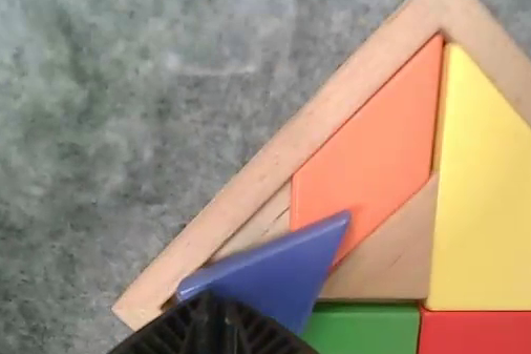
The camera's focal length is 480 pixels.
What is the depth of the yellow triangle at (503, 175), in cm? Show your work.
Physical span ≈ 5.7 cm
Endpoints: (503, 97), (503, 310)
Span in pixels = 310 - 97 = 213 px
Distance = focal length × physical span / span in pixels = 480 × 5.7 / 213 = 12.8 cm
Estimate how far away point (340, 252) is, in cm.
13.2
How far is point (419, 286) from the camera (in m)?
0.132
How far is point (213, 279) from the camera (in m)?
0.127
